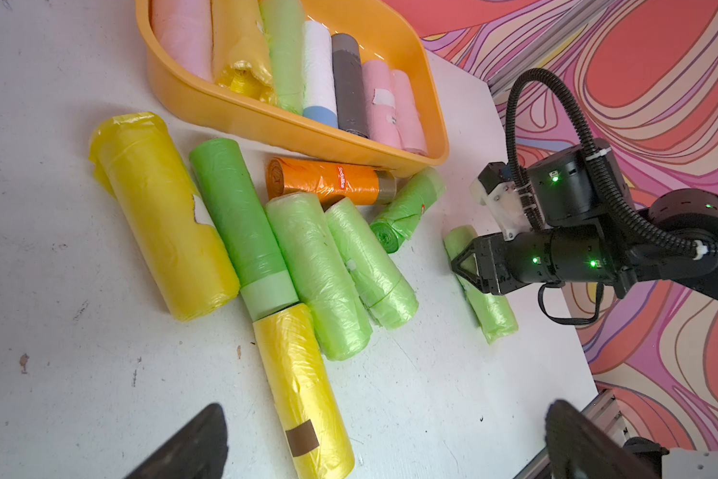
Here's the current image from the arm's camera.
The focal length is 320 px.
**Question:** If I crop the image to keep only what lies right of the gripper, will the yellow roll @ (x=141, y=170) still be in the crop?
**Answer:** no

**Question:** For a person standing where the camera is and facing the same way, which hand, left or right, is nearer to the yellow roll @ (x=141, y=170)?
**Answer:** left

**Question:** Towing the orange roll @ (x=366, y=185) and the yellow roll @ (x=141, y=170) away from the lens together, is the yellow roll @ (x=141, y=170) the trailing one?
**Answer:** yes

